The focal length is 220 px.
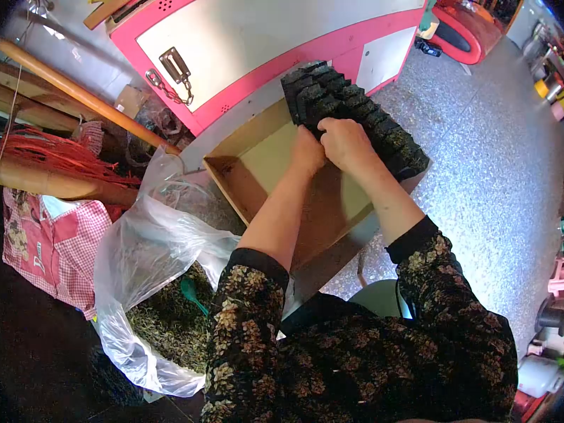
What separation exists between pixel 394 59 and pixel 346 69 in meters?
0.49

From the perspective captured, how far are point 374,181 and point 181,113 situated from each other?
0.42 metres

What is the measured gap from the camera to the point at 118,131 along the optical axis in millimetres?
627

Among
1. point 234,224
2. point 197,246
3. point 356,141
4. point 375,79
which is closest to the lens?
point 356,141

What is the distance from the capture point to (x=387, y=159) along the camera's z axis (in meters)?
0.34

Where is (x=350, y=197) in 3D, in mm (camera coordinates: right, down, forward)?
(144, -29, 440)

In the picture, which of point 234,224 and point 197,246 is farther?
point 234,224

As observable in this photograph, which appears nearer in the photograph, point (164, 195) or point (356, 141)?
point (356, 141)

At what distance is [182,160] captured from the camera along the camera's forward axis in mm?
494

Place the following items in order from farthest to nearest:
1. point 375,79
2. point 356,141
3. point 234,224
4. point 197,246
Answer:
point 375,79 > point 234,224 > point 197,246 > point 356,141

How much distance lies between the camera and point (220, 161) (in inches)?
18.47

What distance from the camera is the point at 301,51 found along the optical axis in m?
0.50

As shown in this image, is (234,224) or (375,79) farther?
(375,79)

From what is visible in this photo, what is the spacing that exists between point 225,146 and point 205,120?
0.494 ft

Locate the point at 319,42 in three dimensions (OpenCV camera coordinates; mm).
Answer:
(112, -513, 503)

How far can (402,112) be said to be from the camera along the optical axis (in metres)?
1.06

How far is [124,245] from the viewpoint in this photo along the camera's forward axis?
0.35 meters

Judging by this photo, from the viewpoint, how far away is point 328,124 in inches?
12.06

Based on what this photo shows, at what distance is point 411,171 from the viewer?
0.33 metres

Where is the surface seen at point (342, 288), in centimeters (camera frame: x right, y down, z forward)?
(27.3, 35.2, 91.3)

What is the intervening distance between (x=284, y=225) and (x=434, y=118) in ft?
4.54

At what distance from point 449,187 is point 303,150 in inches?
43.80

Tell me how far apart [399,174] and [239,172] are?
1.066 ft
